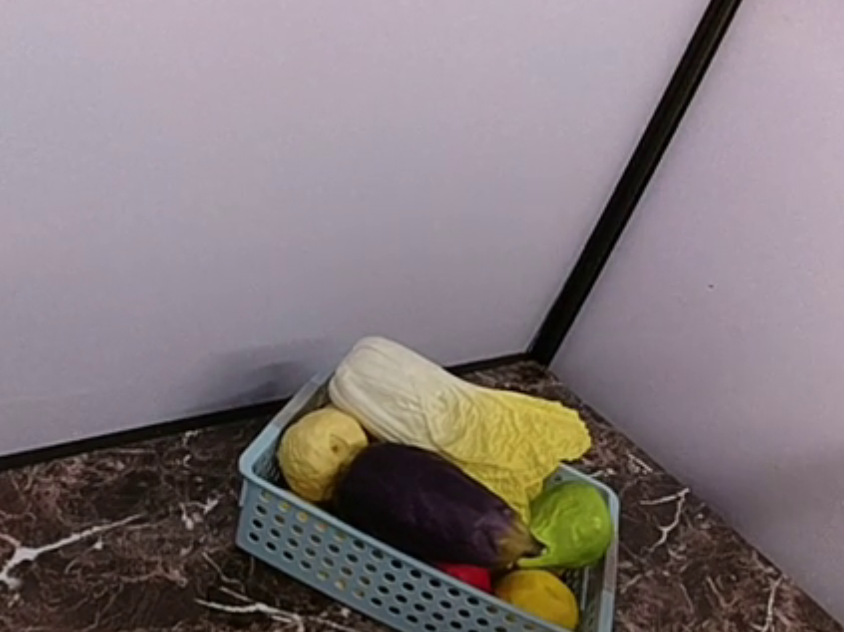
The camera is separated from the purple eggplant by 44cm.
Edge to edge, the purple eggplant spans 7cm.
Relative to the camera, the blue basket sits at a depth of 48cm.
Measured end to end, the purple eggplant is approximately 13cm.
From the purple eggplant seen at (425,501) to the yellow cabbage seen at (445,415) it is 9cm.
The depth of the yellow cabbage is 51cm.
